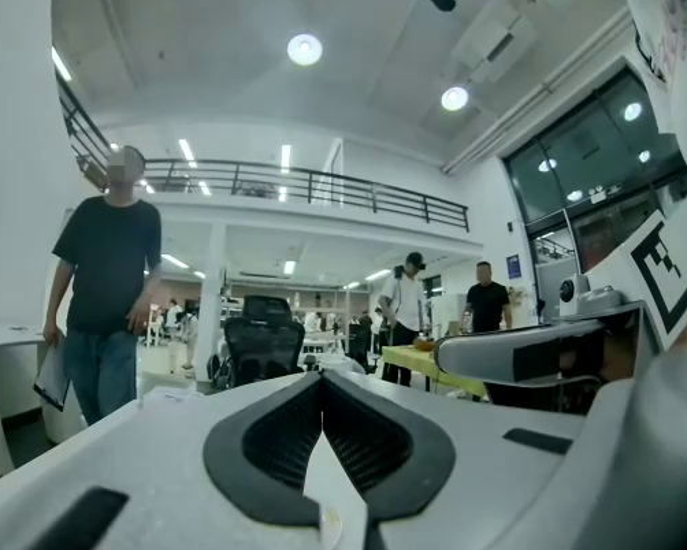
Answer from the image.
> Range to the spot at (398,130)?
It's about 4572 mm away.
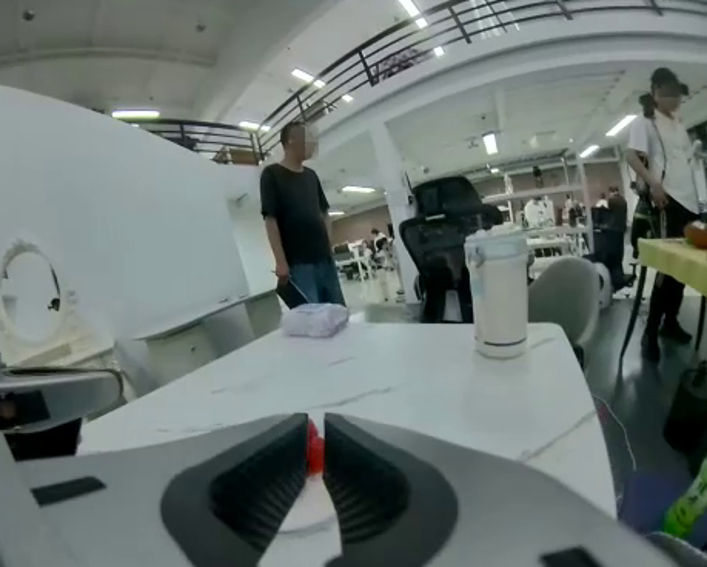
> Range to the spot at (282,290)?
It's about 1392 mm away.
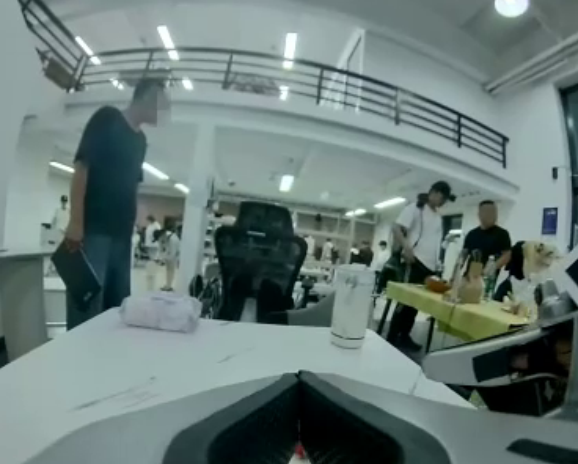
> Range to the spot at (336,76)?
It's about 3527 mm away.
